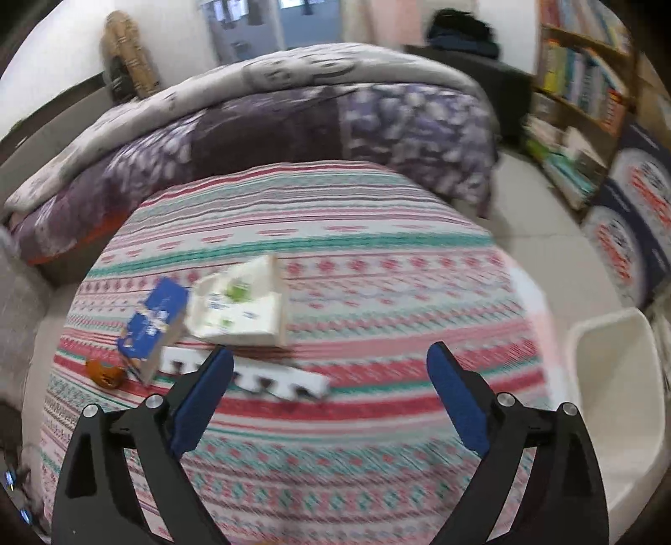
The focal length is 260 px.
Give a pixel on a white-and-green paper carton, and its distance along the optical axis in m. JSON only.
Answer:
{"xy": [241, 303], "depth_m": 0.193}

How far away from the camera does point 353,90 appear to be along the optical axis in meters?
0.335

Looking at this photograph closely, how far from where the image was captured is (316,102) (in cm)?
33.8

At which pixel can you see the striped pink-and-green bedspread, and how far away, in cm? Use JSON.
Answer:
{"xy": [377, 260], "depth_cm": 23.3}

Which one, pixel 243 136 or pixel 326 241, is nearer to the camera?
pixel 326 241

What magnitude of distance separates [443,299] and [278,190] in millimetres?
236

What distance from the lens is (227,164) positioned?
37.2 cm

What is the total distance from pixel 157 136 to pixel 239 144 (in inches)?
8.63

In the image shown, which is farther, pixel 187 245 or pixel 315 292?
pixel 187 245

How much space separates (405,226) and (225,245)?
0.191 metres

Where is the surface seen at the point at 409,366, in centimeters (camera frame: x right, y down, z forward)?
(5.9, 6.5, 17.6)

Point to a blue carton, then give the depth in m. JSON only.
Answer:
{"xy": [157, 323], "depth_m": 0.199}

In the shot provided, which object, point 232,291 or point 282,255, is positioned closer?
point 232,291

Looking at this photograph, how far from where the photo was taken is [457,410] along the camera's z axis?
0.077m

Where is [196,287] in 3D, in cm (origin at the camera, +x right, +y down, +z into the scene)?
(-11.3, 0.9, 19.9)

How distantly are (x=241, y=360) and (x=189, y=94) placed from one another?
529 millimetres

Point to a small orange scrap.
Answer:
(105, 372)

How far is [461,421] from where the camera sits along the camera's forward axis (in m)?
0.073

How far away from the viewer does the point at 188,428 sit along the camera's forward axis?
0.211 ft

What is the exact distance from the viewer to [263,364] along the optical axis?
0.574ft

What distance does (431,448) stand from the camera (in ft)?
0.452

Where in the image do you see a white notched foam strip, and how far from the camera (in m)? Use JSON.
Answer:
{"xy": [268, 375], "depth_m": 0.170}
